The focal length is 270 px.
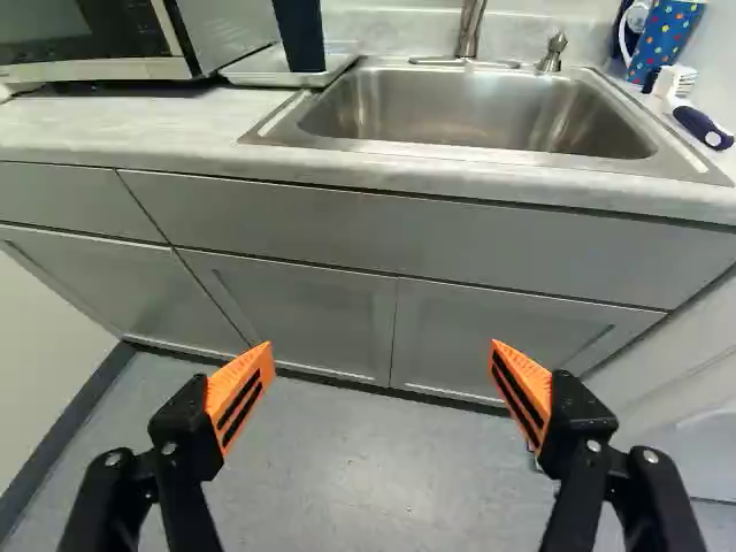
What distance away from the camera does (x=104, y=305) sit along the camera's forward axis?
33.35 inches

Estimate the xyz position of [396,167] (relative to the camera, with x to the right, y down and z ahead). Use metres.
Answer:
(0.023, -0.148, 0.342)

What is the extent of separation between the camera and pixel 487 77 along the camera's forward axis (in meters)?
0.610

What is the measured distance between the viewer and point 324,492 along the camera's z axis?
2.637 feet

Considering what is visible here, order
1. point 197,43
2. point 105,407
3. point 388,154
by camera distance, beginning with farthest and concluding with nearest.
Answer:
point 105,407
point 197,43
point 388,154

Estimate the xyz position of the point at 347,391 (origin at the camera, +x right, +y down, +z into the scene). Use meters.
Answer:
(-0.108, 0.376, 0.989)

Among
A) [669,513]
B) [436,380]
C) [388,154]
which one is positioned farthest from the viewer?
[436,380]

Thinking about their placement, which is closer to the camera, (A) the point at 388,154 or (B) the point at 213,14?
(A) the point at 388,154

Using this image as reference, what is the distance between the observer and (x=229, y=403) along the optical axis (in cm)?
13.1

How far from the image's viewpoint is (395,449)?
0.879 m

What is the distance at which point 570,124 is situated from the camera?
0.597m

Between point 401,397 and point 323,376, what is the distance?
0.973ft

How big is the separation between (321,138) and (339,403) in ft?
2.768

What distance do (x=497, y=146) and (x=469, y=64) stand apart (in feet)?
0.633

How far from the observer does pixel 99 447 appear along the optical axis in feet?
2.802

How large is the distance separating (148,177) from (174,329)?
64.1 cm

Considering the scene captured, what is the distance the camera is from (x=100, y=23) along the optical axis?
435mm

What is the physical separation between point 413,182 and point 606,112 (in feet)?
1.483

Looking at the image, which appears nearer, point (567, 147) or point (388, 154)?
point (388, 154)

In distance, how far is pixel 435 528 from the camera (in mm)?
762

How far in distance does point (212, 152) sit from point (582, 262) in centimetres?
54.2

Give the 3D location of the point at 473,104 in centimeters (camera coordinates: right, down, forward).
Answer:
(22.8, -43.6, 65.3)

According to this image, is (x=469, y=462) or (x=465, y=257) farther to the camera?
(x=469, y=462)
